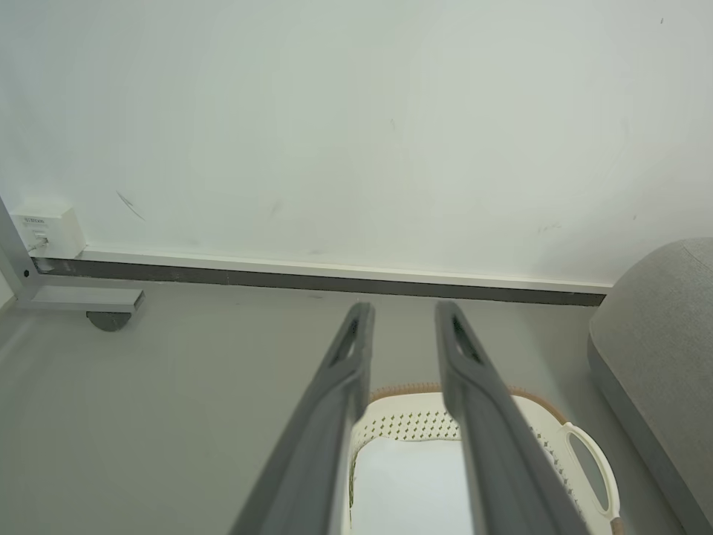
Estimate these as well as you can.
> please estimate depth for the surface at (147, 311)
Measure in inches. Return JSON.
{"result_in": 29.1}
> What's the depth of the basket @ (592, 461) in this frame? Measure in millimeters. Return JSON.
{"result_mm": 390}
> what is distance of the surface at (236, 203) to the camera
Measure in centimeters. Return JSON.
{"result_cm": 71.9}
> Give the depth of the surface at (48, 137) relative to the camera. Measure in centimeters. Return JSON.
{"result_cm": 64.8}
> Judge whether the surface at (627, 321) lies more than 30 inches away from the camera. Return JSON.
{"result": false}
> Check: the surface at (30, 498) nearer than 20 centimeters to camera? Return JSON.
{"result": false}
